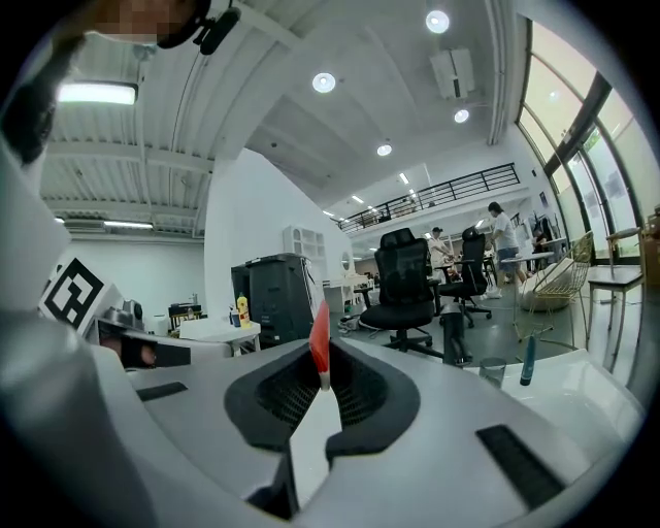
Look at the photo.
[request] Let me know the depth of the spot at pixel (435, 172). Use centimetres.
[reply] 455.7 centimetres.
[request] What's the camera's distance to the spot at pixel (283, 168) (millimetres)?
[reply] 5886 millimetres.
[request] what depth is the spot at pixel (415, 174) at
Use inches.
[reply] 201.8 inches.
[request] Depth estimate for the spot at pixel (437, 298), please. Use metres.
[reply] 0.949 metres.
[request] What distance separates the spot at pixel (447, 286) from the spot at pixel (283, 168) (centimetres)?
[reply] 687.3 centimetres.
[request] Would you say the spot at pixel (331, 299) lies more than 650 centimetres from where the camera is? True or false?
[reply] False.
